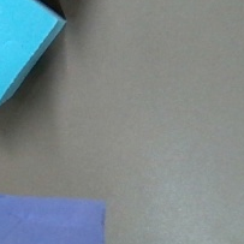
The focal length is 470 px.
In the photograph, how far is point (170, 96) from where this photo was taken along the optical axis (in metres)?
0.30

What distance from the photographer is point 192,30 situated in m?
0.29

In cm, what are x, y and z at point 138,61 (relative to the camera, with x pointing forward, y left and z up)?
(29.2, -0.9, 3.6)

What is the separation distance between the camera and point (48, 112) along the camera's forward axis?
0.29 m

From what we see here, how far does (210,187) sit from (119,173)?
5.8 cm

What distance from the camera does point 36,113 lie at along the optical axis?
0.29 m

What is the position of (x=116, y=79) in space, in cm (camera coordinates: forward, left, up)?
(29.3, 0.5, 2.6)

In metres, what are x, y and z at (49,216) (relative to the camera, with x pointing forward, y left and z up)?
(0.148, 0.023, -0.031)

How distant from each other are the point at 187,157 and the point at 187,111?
30mm

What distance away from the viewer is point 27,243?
129 mm

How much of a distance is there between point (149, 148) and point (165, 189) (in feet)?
0.10

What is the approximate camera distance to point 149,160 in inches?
11.97

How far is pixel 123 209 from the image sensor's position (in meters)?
0.31

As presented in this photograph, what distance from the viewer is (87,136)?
0.981ft

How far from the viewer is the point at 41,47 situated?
0.24m

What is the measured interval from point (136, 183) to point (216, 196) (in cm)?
5.1

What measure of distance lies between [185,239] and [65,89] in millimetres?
126
